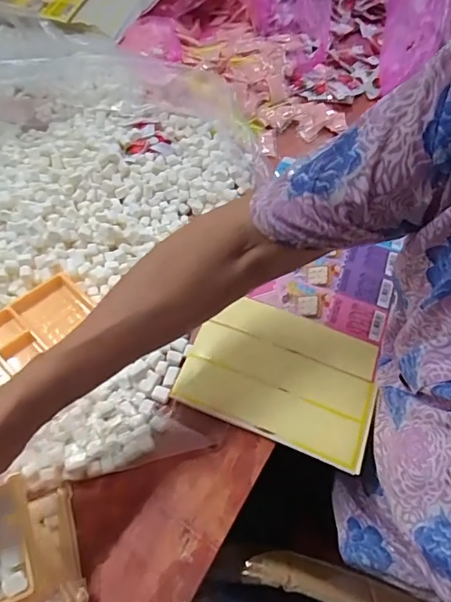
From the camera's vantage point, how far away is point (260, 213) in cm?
31.4

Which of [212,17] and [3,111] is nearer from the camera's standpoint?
[3,111]

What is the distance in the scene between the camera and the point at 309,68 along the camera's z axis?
68.1 cm

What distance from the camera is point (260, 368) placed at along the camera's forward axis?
0.43m

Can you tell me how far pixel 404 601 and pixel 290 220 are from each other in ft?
1.13

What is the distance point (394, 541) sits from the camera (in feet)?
1.41

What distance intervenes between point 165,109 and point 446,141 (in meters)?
0.48

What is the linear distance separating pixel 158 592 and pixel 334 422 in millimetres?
192

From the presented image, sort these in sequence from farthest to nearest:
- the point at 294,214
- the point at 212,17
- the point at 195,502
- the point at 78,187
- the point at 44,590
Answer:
1. the point at 212,17
2. the point at 78,187
3. the point at 195,502
4. the point at 44,590
5. the point at 294,214

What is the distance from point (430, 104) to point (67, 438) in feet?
1.21

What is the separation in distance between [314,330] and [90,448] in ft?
0.76

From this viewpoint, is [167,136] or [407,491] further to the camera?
[167,136]

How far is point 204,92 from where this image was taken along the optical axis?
2.051 feet

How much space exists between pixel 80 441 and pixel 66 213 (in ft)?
0.85

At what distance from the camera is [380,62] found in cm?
66.8

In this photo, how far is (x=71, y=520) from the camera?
380mm

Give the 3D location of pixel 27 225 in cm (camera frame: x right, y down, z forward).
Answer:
(-21.2, -8.2, 48.4)

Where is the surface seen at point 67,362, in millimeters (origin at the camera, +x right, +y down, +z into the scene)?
(-103, 40, 302)

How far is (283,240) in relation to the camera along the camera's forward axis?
0.32 m

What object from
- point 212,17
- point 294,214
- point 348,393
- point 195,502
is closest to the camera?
point 294,214

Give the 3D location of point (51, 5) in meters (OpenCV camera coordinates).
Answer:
(-0.285, -0.484, 0.720)

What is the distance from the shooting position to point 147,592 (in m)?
0.36

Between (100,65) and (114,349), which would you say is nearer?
(114,349)
